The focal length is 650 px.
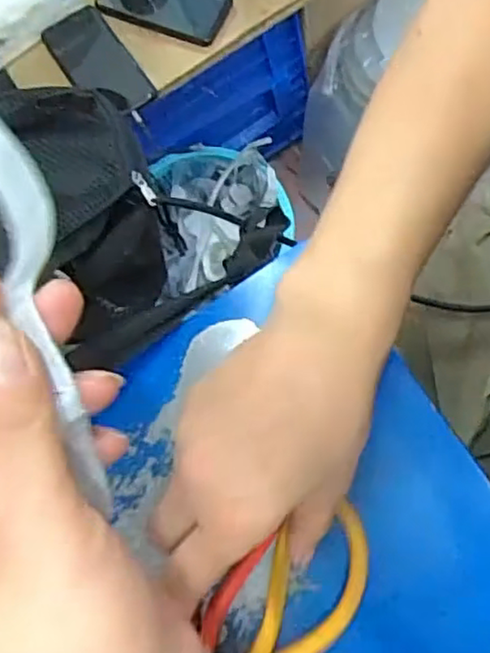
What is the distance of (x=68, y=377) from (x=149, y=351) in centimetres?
18.1

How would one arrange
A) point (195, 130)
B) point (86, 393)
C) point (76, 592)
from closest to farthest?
1. point (76, 592)
2. point (86, 393)
3. point (195, 130)

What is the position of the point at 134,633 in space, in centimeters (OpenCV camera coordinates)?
(-2.6, 7.6, 18.3)

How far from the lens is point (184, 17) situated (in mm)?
986

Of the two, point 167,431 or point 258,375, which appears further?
point 167,431

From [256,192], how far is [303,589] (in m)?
0.68

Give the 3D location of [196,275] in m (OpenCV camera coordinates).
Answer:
(-0.070, -0.083, 1.019)

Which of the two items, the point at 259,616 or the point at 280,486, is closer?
the point at 280,486

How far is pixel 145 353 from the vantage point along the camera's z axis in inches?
15.75

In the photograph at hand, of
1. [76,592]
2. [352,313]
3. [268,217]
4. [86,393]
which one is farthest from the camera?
[268,217]

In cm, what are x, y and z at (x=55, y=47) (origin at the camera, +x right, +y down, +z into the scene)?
(-23.2, -34.8, 80.7)

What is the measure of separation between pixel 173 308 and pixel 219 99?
627 mm

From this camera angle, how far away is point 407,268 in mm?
289

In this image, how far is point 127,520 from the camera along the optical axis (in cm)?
39.0

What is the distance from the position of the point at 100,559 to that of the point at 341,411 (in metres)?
0.14

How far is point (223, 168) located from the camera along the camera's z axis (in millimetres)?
995

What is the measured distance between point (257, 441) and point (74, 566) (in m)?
0.13

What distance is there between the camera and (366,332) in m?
0.29

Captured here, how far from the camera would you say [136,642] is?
0.599ft

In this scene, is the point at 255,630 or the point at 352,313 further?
the point at 255,630

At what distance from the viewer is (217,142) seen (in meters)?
1.01

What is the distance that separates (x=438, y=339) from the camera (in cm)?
53.5

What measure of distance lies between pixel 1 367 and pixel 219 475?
5.01 inches
